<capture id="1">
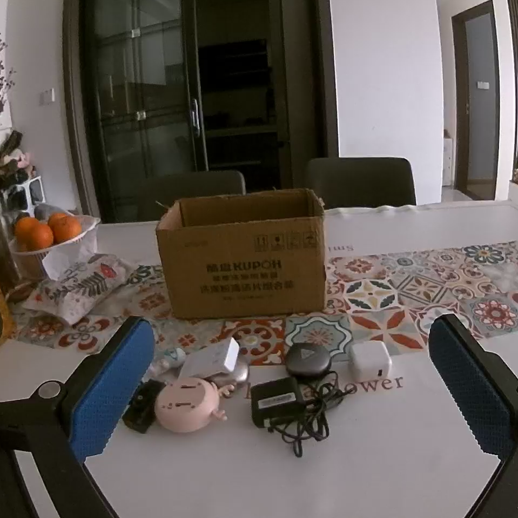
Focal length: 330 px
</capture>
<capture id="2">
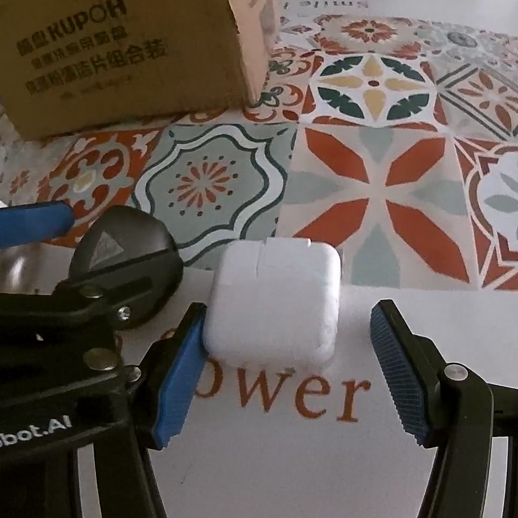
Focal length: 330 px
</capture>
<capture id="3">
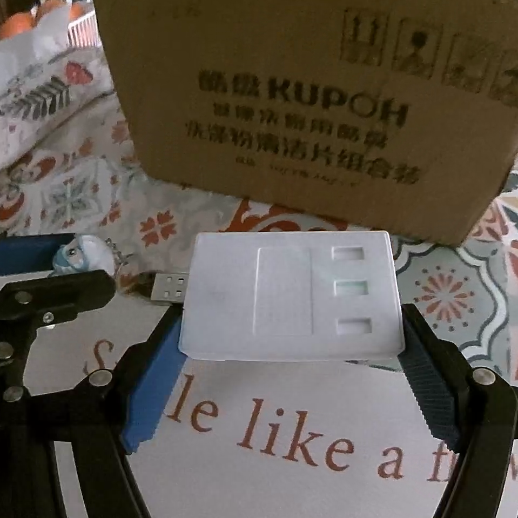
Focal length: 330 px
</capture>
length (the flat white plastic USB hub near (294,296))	7.3 cm
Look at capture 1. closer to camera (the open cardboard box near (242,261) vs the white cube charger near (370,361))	the white cube charger
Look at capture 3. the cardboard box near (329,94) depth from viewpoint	14.1 cm
